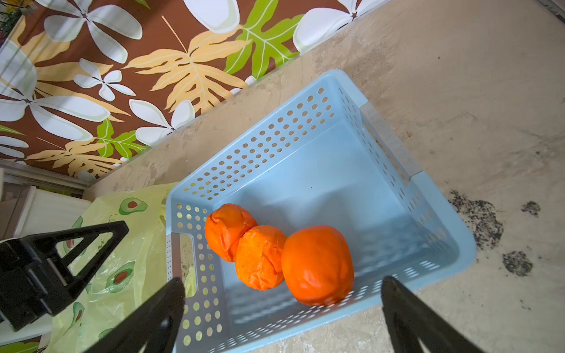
**how much further does the gripper need to advance to be level with the orange at x=318, y=274**
The gripper's remaining advance to be level with the orange at x=318, y=274 is 2.4 inches.

**distance gripper fingertips→the light-blue basket at x=320, y=166?**
Distance from the fingertips to the light-blue basket at x=320, y=166: 8.3 inches.

**For alignment with the orange at x=318, y=274, what lateral step should the arm take?**
Laterally, the orange at x=318, y=274 lies away from the gripper tips by 1.3 inches to the right.

